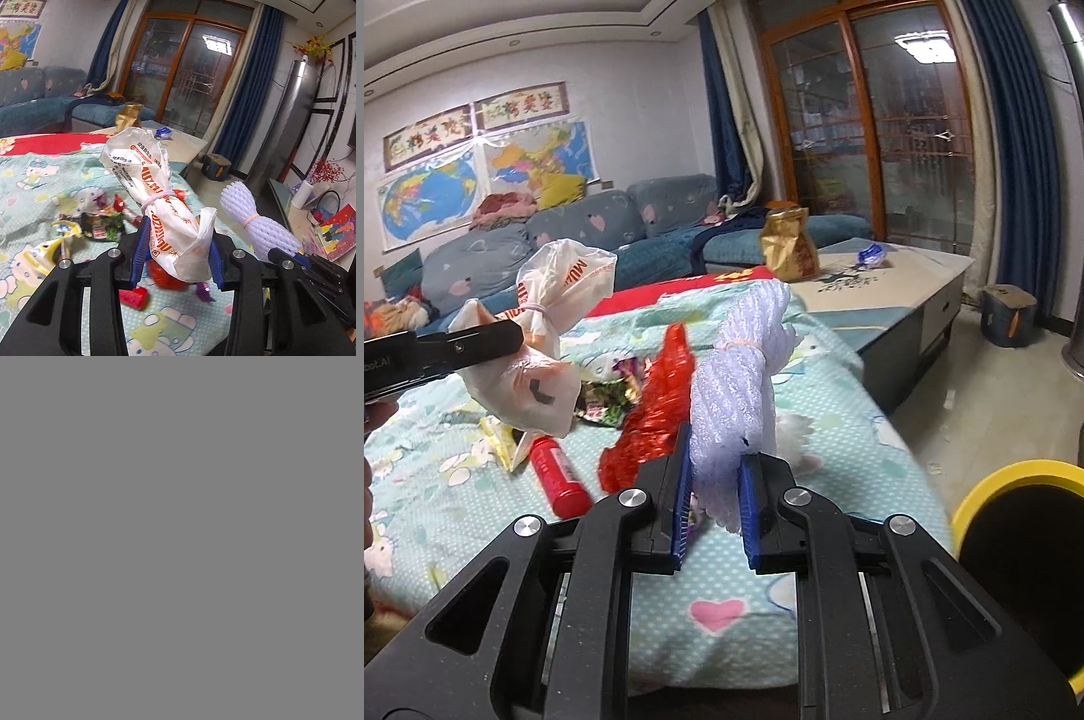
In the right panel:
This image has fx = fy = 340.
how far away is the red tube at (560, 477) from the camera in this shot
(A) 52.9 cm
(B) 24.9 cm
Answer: B
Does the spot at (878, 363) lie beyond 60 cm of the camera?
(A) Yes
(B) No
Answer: A
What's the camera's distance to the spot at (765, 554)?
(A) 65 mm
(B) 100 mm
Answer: A
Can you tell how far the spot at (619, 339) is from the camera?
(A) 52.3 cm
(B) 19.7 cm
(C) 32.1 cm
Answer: A
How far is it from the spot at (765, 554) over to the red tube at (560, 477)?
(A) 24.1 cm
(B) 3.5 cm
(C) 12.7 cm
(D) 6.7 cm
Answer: A
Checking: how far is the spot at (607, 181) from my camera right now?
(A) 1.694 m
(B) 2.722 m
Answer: B
